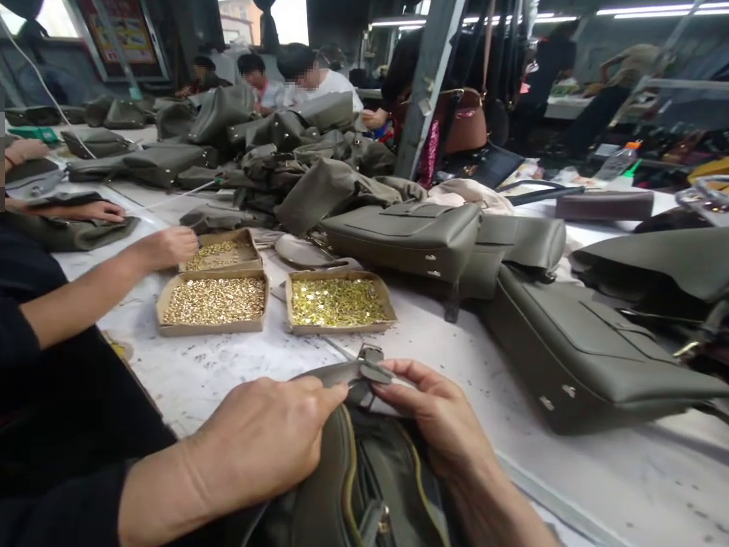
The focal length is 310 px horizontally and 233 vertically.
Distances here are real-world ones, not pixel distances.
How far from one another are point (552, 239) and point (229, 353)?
56.2 centimetres

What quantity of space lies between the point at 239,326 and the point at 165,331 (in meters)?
0.110

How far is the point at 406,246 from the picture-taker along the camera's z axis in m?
0.497

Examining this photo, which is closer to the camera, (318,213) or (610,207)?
(318,213)

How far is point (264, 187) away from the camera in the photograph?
2.318ft

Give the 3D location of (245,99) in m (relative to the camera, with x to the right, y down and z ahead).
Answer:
(-0.471, -0.915, 1.085)

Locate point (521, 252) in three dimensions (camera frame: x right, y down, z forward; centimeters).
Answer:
(25.3, -5.0, 55.0)

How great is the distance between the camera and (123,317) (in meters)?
0.479

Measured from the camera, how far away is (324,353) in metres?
0.485

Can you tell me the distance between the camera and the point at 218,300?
0.524 m

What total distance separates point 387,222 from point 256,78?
86.29 inches

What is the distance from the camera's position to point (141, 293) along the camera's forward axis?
52.7 centimetres

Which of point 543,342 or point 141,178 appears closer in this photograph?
point 543,342

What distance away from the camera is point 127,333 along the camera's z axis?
18.05 inches

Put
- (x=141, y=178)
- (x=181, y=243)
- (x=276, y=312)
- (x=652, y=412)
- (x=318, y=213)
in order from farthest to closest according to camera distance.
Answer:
1. (x=141, y=178)
2. (x=318, y=213)
3. (x=276, y=312)
4. (x=181, y=243)
5. (x=652, y=412)

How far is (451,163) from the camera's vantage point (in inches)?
33.73

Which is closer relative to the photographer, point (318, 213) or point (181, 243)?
point (181, 243)

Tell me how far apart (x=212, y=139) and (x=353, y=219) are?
2.777ft

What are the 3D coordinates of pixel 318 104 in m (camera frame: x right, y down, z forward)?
(-0.147, -0.734, 0.928)

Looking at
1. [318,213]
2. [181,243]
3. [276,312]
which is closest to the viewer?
[181,243]

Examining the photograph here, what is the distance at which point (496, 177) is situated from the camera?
2.700 ft

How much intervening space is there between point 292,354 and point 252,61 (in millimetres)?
2422

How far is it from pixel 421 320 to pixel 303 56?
1873 millimetres
